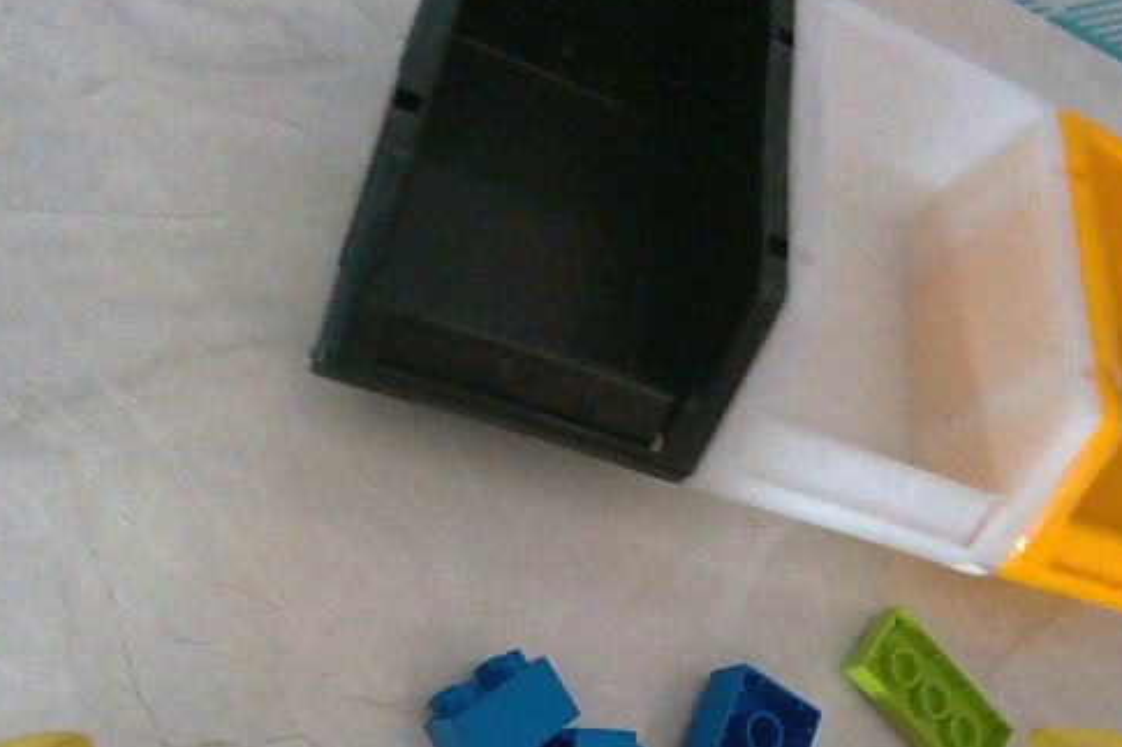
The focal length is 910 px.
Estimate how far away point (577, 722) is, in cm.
28.0
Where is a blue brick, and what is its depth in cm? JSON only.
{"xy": [750, 738], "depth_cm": 27.6}
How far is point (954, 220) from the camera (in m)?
0.39
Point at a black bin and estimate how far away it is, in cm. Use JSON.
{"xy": [565, 271], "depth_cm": 32.7}
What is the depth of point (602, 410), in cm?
26.1
